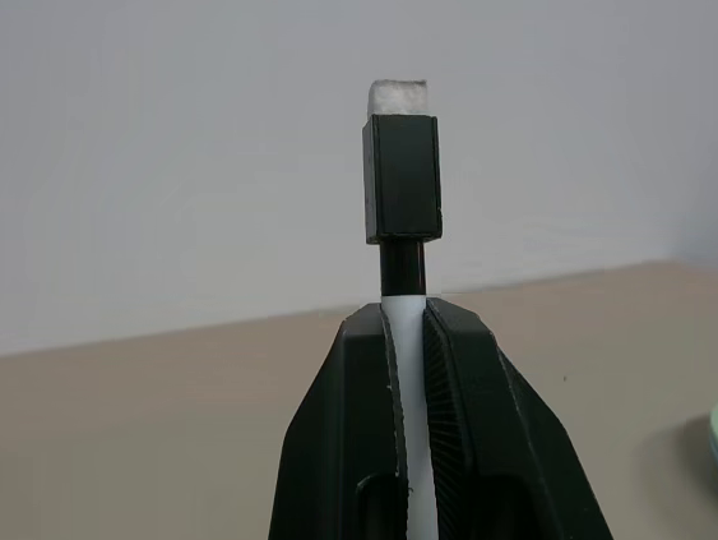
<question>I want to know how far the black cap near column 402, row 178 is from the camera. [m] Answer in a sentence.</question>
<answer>The depth at the black cap near column 402, row 178 is 0.096 m.</answer>
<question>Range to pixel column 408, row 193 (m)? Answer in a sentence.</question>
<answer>In this image, the depth of pixel column 408, row 193 is roughly 0.096 m.</answer>
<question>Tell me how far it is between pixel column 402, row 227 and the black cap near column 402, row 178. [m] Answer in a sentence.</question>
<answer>As the crow flies, pixel column 402, row 227 to the black cap near column 402, row 178 is 0.010 m.</answer>
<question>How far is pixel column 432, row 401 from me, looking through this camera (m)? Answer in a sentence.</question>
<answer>Looking through the camera, pixel column 432, row 401 is about 0.080 m away.</answer>
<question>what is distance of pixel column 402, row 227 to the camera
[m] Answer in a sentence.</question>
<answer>The z-distance from the camera to pixel column 402, row 227 is 0.094 m.</answer>
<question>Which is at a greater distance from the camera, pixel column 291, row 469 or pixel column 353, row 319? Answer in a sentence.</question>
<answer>As for pixel column 291, row 469 and pixel column 353, row 319, the farther away is pixel column 353, row 319.</answer>
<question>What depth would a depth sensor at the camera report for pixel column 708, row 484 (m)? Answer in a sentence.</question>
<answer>Seen from the camera, pixel column 708, row 484 lies at a depth of 0.274 m.</answer>
